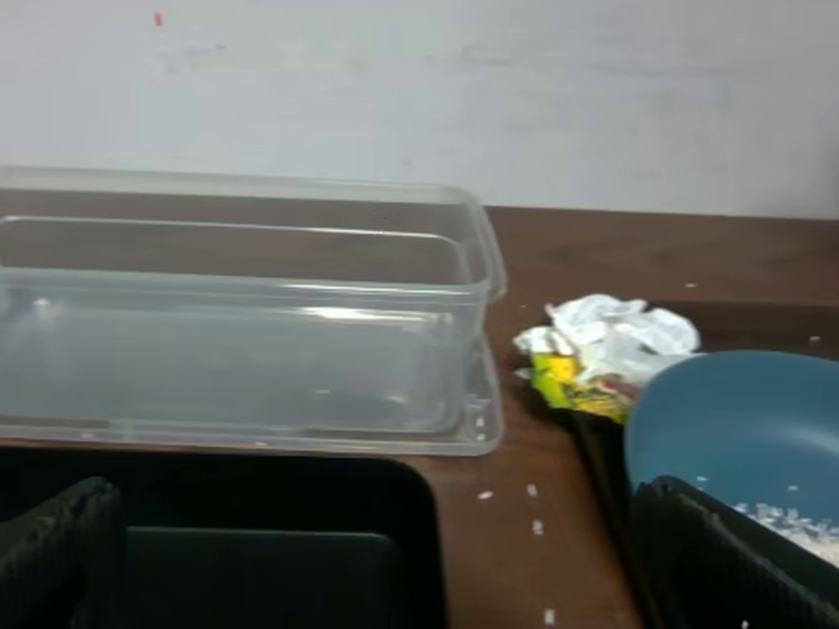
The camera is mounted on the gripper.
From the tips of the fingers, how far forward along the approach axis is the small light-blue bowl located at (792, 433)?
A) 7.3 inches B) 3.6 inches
A)
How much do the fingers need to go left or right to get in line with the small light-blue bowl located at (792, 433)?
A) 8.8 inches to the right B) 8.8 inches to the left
A)
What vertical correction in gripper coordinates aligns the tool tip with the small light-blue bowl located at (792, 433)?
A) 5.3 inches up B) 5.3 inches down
B)
